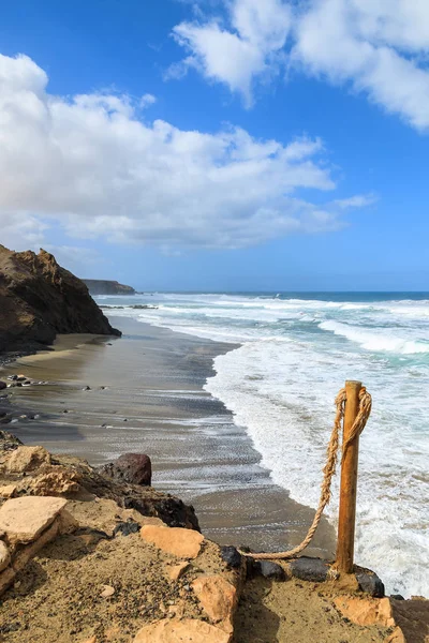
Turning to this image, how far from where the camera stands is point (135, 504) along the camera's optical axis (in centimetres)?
425

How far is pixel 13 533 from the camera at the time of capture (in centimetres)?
300

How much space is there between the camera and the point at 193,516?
4.60m

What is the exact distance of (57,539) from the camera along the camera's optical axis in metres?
3.32

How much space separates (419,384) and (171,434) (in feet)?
25.2

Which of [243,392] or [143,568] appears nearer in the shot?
[143,568]

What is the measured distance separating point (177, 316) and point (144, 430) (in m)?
31.2

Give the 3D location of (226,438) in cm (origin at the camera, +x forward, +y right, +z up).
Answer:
(750, 21, -199)

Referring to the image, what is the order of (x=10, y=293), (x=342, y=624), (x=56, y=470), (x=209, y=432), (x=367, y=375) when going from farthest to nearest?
(x=10, y=293) > (x=367, y=375) > (x=209, y=432) > (x=56, y=470) > (x=342, y=624)

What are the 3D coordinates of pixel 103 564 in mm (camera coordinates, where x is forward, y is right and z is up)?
(3143, -790, -1729)

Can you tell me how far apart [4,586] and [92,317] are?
20180 mm

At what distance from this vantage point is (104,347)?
1766cm

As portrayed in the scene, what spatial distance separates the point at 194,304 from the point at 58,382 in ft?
161

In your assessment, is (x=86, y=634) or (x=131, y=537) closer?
(x=86, y=634)

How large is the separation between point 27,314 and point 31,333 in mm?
766

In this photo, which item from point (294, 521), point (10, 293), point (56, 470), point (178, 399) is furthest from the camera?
point (10, 293)

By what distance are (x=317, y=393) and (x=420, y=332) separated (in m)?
17.0

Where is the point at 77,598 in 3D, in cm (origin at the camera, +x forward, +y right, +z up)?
(281, -87, -176)

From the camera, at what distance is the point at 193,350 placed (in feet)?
58.5

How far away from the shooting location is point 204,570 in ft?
10.3

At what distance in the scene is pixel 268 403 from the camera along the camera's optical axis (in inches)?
382

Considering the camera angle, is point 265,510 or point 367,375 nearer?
point 265,510

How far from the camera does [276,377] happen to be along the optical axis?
41.2ft
